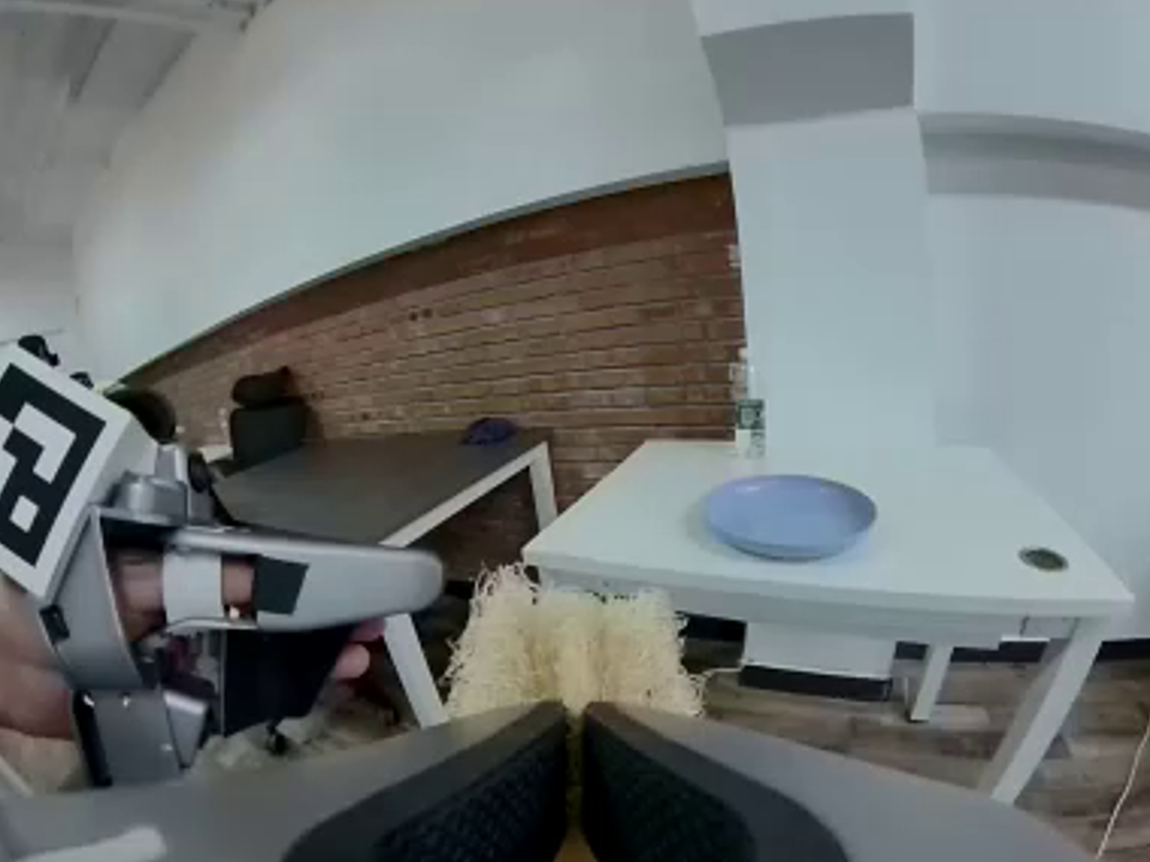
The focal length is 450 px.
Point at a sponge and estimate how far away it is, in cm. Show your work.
Position in the image: (573, 648)
Edges: (456, 644), (683, 639)
Size in the image = sqrt((683 - 456)^2 + (644 - 639)^2) = 227 px
Physical size: about 6.3 cm
Distance from the camera = focal length * physical size / size in the image = 450 * 6.3 / 227 = 12.5 cm
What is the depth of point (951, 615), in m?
0.424
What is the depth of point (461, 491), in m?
1.056
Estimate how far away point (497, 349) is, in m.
1.459
